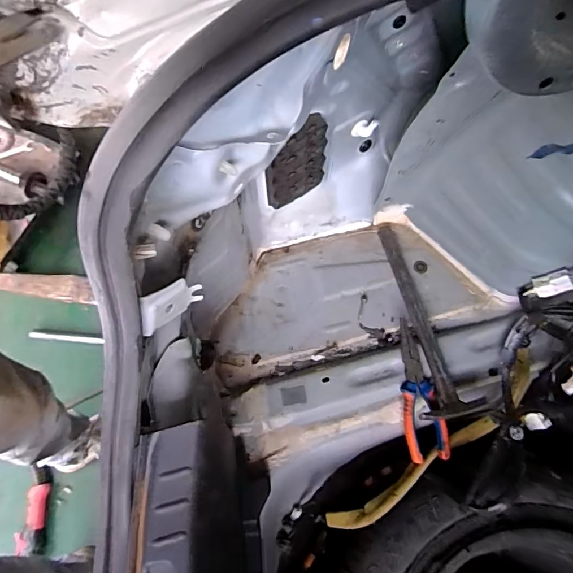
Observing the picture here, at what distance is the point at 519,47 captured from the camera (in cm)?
17.4

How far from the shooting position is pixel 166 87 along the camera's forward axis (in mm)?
197

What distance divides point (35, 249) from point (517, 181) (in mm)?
1235

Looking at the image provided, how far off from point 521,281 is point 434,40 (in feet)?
1.146

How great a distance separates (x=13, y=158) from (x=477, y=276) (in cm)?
131.6

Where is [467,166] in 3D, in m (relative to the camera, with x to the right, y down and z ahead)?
(0.245, -0.162, 0.595)

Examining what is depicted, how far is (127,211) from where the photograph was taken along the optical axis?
23.1 cm

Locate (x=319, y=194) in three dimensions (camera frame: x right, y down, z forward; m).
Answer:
(0.056, -0.155, 0.743)

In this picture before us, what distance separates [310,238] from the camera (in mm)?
750

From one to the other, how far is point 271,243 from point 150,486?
0.441m

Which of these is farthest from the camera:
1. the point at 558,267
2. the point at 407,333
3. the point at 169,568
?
the point at 407,333

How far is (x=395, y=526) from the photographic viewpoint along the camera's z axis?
593mm

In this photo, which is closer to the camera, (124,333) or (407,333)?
(124,333)

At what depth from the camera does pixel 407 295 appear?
694 mm

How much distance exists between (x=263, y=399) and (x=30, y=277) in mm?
906

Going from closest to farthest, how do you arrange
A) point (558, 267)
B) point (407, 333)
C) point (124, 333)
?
1. point (124, 333)
2. point (558, 267)
3. point (407, 333)

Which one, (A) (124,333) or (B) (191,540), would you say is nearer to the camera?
(A) (124,333)

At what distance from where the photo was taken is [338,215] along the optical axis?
75.0 centimetres

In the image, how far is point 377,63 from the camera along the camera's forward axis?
1.819ft

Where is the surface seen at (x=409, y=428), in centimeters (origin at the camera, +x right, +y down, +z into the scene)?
(17.7, 20.5, 63.5)

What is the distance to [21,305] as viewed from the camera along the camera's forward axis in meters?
1.230

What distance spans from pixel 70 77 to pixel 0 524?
1.153 meters

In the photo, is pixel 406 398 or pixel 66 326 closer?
pixel 406 398
